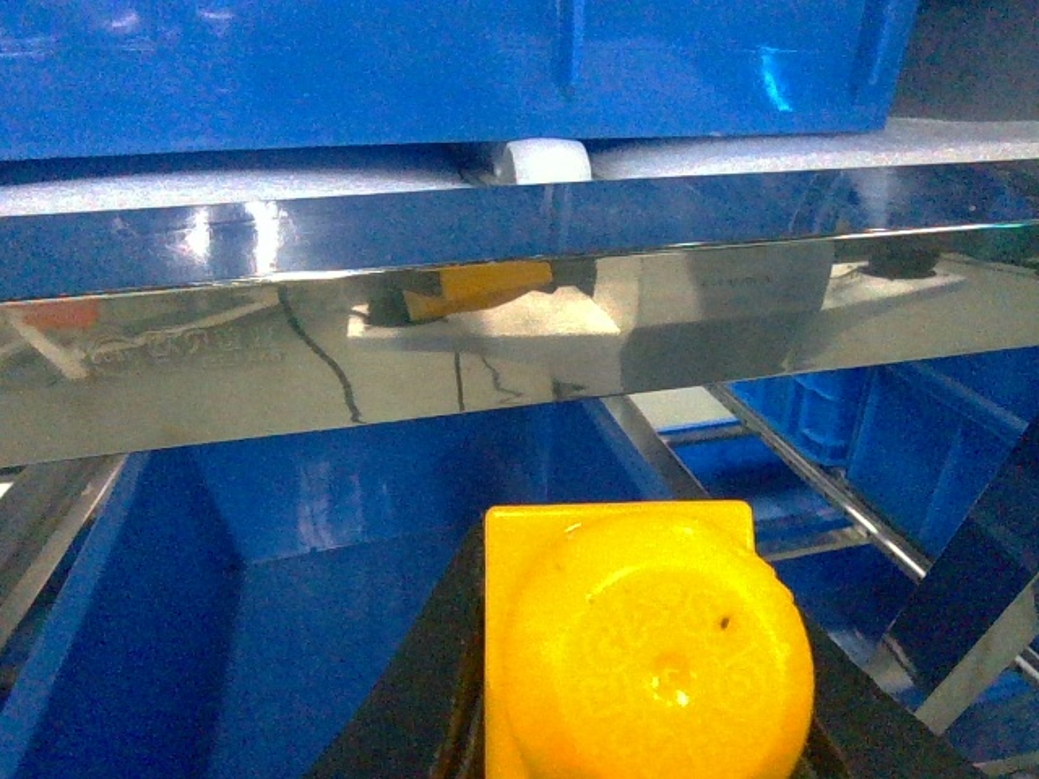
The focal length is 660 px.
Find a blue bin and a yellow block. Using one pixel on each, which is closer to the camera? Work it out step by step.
Blue bin: at (406, 65), depth ~ 17.4 cm
Yellow block: at (645, 640), depth ~ 6.2 cm
Compare the depths: 6.2 < 17.4
Answer: yellow block
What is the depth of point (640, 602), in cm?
6.3
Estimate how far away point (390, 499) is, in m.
0.624
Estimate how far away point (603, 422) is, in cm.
49.8
